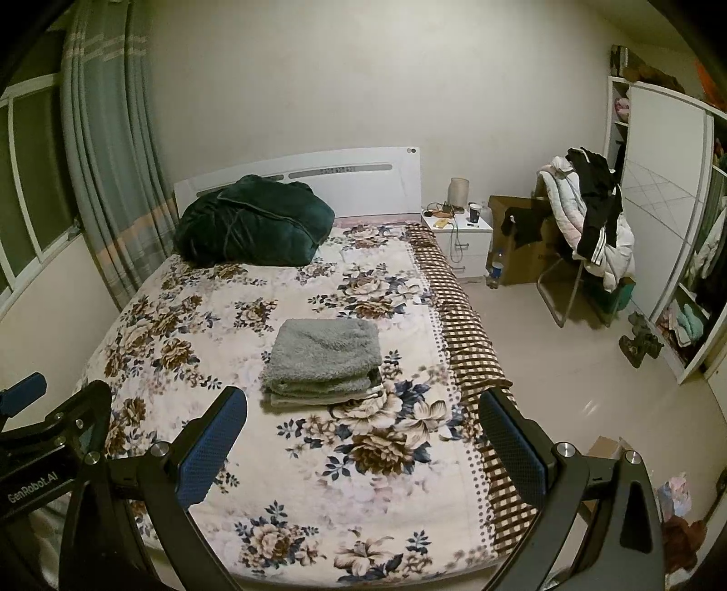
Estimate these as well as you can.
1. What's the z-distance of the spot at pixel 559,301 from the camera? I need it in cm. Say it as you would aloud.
One hundred ninety centimetres.
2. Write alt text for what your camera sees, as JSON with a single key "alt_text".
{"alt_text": "A bedroom seen past open gripper jaws, with a folded grey blanket on a floral bed cover and a chair piled with clothes by a wardrobe."}
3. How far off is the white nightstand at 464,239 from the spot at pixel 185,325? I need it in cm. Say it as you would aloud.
One hundred eighty-three centimetres.
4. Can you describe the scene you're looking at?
I'm looking at a bedroom with a bed under a floral cover, with a folded grey blanket in the middle and a dark green bundle near the headboard. To the right are a small white cabinet, a chair piled with clothes and a white wardrobe with sliding doors. A grey-blue curtain hangs beside a window on the left.
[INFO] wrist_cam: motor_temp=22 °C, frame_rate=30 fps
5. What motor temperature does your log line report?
The log line reports a motor temperature of 22 °C.
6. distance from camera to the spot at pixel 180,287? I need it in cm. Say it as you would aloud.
One hundred thirty-six centimetres.
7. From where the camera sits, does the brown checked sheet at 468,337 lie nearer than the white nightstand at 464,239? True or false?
True.
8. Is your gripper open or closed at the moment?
My gripper is open, with its two jaws wide apart.
